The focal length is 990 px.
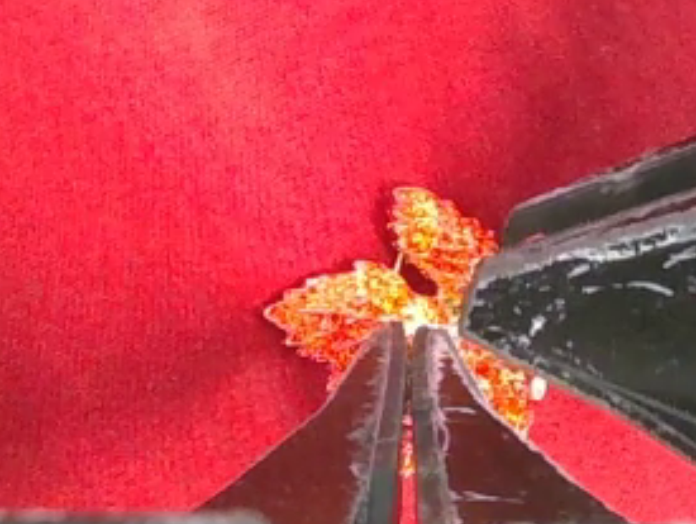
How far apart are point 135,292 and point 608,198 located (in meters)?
0.073

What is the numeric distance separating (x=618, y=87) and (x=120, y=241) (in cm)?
9.7

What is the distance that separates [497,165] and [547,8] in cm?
3.1

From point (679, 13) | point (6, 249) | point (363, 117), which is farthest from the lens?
point (679, 13)

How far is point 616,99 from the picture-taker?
0.603 feet

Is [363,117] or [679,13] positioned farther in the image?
[679,13]

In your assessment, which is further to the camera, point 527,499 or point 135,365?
point 135,365

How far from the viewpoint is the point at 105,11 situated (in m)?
0.147

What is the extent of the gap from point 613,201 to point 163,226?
0.068 m

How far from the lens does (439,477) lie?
90 millimetres

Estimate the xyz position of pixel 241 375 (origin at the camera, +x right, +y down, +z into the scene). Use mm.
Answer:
(-16, 18, 156)

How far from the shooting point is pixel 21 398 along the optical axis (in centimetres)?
14.3

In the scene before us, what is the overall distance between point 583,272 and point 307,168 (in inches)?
1.87

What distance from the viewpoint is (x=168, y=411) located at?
0.151 m

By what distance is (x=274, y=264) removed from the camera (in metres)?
0.158

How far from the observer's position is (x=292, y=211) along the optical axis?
15.9 cm

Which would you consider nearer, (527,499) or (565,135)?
(527,499)

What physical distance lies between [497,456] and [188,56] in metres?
0.085

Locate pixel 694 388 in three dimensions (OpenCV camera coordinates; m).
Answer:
(0.050, 0.018, 0.141)

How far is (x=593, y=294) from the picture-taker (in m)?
0.142

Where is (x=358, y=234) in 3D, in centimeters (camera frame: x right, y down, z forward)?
(0.2, -0.5, 16.3)

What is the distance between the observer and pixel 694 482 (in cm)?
19.2

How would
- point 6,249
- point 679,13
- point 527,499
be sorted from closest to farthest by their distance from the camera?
point 527,499 < point 6,249 < point 679,13
